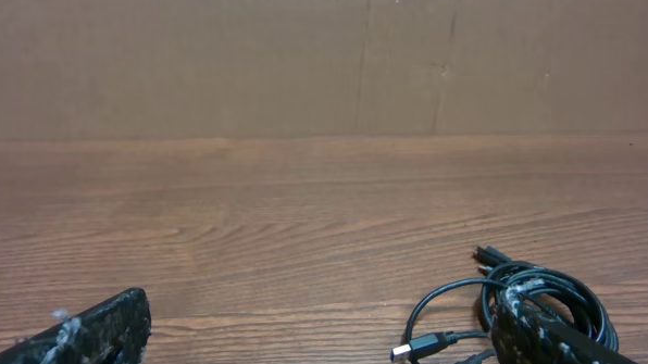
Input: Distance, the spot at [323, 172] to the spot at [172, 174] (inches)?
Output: around 8.3 inches
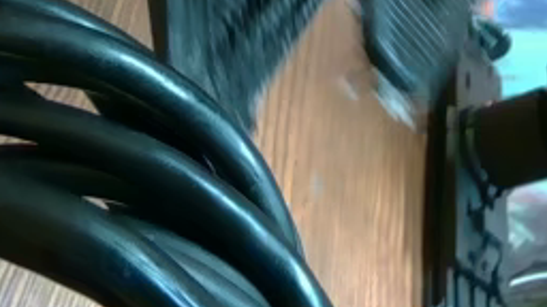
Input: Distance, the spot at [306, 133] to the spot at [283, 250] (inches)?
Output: around 12.6 inches
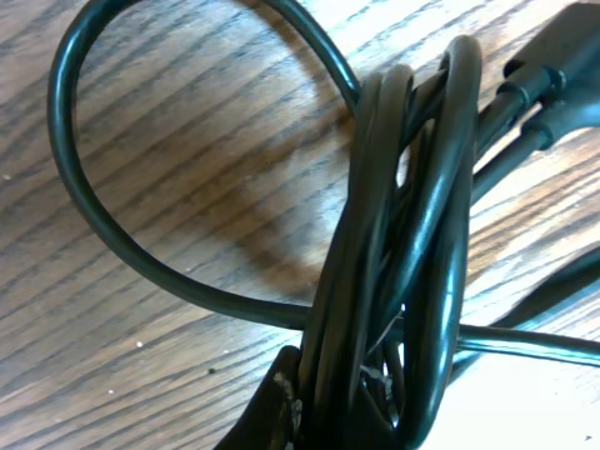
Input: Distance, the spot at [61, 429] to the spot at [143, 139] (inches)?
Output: around 3.9 inches
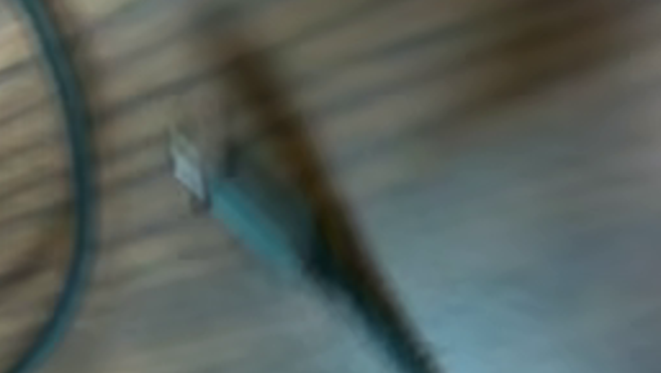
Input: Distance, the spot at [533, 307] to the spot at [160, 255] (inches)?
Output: around 2.5 inches
